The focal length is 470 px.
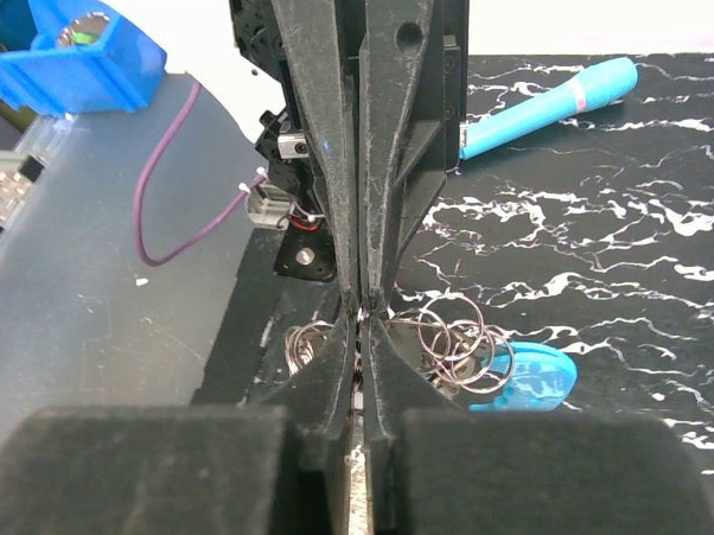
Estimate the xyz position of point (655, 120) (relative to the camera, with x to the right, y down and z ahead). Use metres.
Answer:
(0.322, -0.159, 0.491)

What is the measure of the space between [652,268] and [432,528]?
47.2cm

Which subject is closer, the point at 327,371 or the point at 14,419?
the point at 327,371

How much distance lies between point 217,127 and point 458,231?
37.3cm

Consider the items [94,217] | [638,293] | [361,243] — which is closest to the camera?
[361,243]

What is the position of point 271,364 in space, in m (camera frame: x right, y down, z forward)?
(-0.085, 0.096, 0.460)

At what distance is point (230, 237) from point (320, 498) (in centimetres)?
51.6

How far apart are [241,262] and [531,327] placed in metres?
0.313

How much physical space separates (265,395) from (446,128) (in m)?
0.344

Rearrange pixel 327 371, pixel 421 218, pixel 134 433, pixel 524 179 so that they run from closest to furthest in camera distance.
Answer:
pixel 134 433 → pixel 327 371 → pixel 421 218 → pixel 524 179

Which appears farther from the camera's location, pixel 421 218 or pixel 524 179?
pixel 524 179

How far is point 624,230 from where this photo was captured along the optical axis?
0.441 m

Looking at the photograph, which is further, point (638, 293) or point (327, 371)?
point (638, 293)

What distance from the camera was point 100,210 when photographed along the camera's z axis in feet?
2.031

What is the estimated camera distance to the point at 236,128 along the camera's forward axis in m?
0.632

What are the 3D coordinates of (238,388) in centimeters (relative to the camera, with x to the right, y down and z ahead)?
(-11.5, 11.8, 45.4)

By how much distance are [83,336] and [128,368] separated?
8.1 centimetres

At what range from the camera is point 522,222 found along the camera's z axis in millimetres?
470

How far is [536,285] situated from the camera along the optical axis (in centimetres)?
43.6

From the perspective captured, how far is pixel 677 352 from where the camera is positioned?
0.381 meters

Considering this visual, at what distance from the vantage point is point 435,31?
151mm

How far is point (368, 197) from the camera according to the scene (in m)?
0.134

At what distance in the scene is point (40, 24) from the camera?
75.5cm
